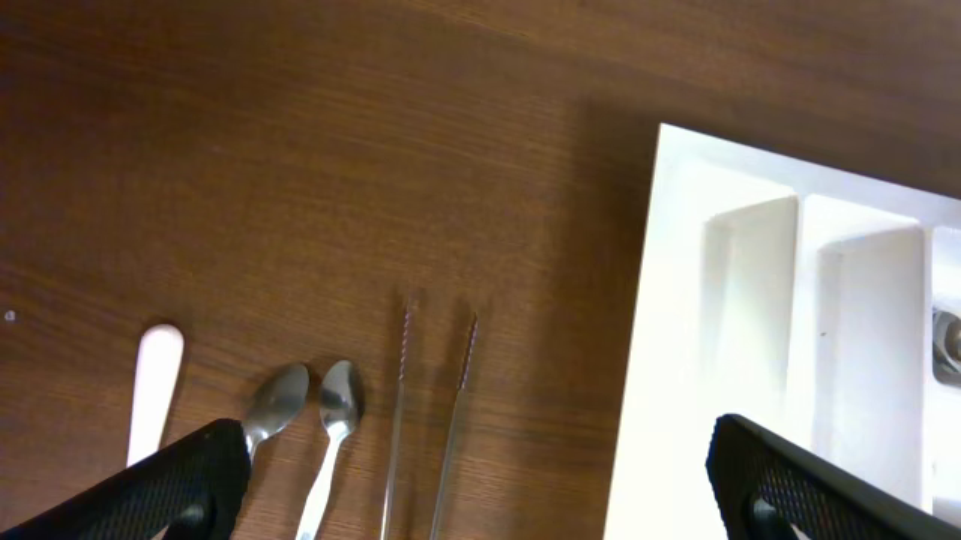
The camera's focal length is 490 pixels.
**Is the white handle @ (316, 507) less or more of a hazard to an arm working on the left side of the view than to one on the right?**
more

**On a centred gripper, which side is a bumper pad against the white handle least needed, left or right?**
right

